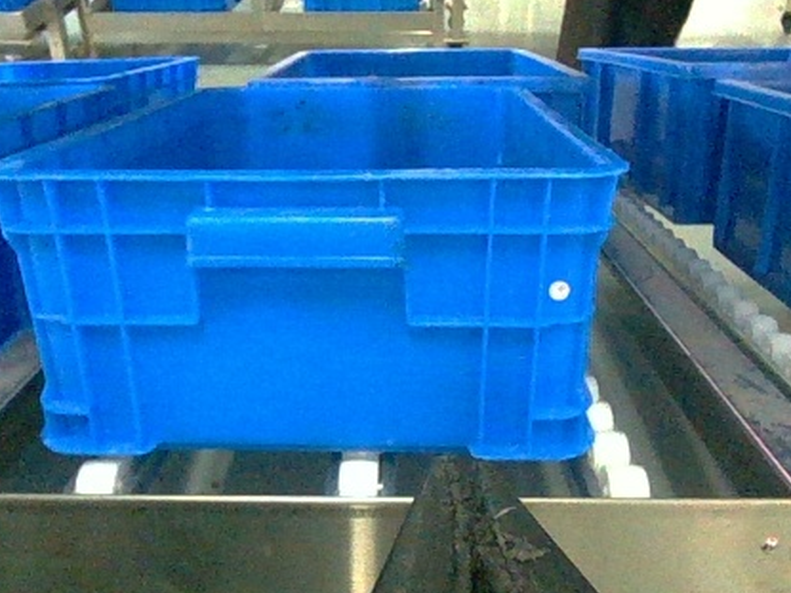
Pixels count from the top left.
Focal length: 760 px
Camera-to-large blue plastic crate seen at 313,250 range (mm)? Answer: 361mm
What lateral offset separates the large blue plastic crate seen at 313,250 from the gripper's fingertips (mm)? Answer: Left by 46mm
